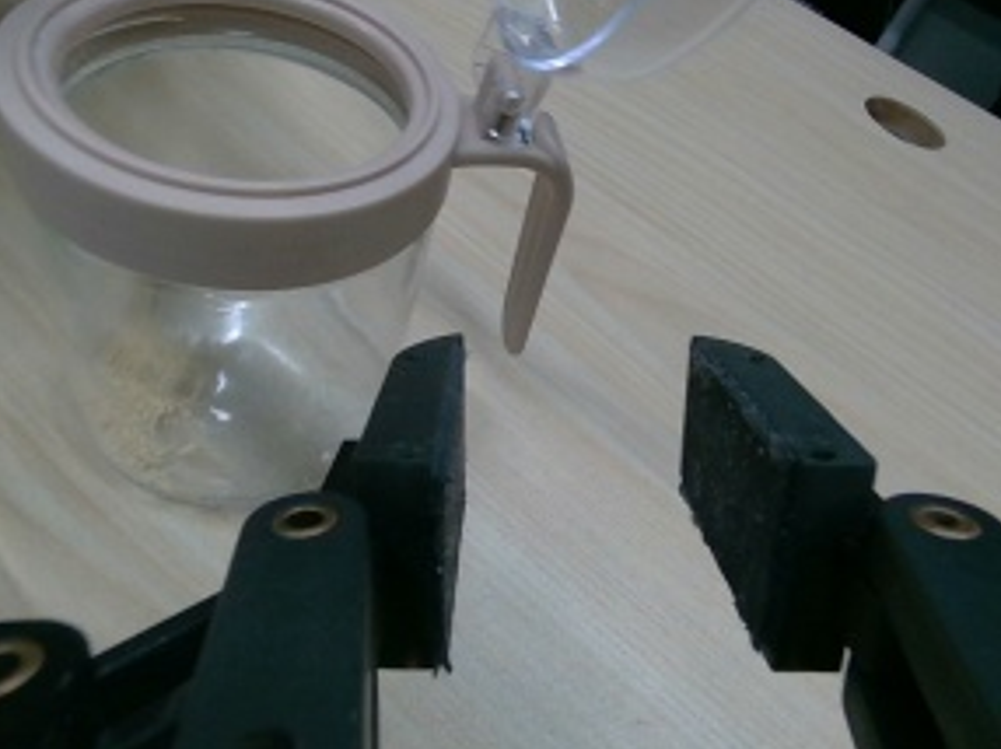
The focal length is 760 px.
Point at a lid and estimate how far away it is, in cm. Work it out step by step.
Location: (204, 229)
Endpoints: (5, 129), (456, 129)
Size in the image = 456 - 5 = 451 px
Physical size ≈ 7.2 cm
Distance from the camera = focal length * physical size / size in the image = 760 * 7.2 / 451 = 12.1 cm
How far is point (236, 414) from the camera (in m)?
0.170
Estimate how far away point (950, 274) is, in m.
0.338
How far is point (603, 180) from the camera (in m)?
0.312
